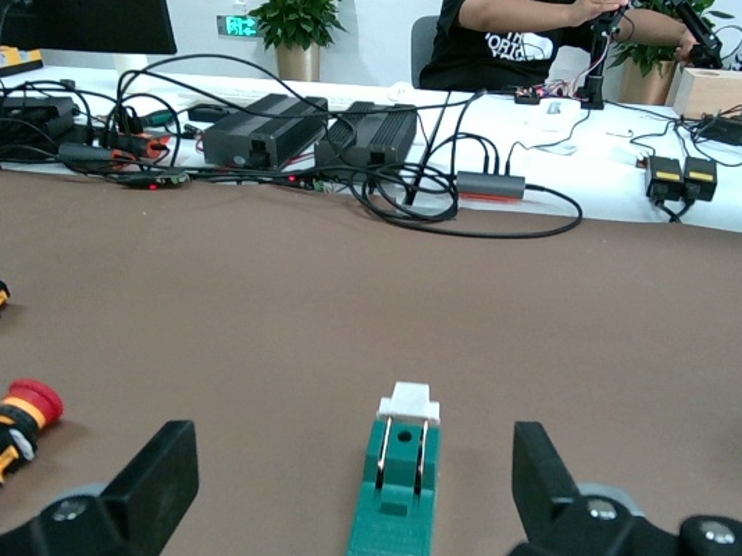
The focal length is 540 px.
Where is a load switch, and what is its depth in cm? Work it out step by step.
Pixel: (398, 499)
Opposite edges: (361, 481), (436, 487)
Size in pixels = sqrt((436 - 361)**2 + (487 - 481)**2) = 75 px
Actual size ~ 4.3 cm
Distance from the camera = focal length * actual size / size in pixels = 540 * 4.3 / 75 = 31.0 cm
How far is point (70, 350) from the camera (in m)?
0.446
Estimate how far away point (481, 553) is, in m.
0.305
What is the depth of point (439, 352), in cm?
45.8
